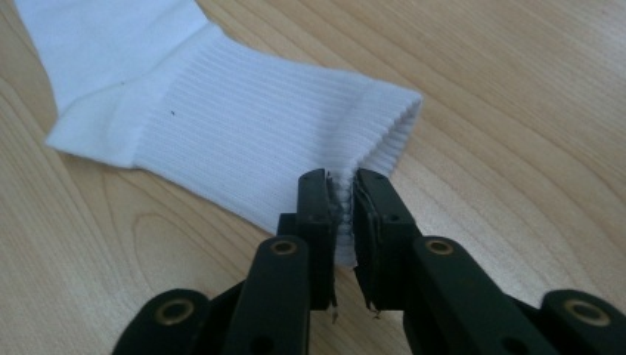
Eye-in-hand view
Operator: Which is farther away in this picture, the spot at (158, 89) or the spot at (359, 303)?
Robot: The spot at (158, 89).
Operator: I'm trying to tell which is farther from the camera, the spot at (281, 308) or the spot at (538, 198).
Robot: The spot at (538, 198).
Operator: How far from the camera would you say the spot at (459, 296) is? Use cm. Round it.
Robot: 6 centimeters.
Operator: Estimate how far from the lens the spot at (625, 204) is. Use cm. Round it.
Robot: 12 centimeters.
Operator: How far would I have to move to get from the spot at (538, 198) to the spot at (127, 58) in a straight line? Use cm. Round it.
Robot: 19 centimeters.
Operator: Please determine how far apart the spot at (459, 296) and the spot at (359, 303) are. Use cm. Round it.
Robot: 6 centimeters.
